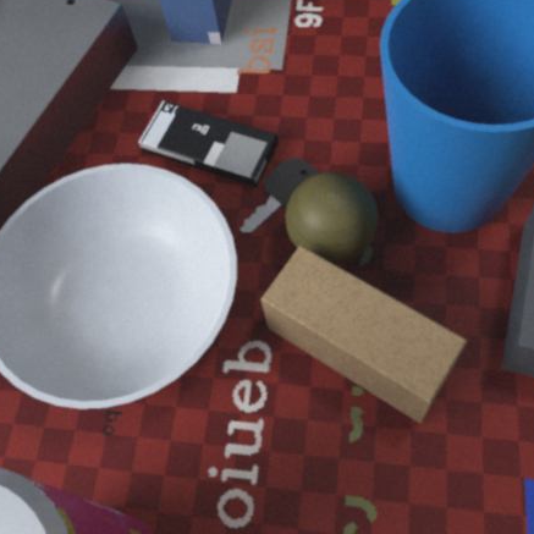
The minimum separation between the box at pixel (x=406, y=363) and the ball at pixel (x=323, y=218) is 0.004 meters.
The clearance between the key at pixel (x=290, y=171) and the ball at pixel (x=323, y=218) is 0.007 meters.
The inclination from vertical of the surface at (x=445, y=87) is 7 deg.
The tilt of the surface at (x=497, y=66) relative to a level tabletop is 83 deg.
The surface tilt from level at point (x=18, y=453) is 0 deg.
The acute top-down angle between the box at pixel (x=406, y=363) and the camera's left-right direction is 35 deg.
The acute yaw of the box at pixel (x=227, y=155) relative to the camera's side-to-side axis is 23 deg.
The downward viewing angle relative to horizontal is 65 deg.
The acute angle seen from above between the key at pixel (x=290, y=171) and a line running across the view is 45 deg.
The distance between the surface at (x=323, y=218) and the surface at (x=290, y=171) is 0.063 meters.
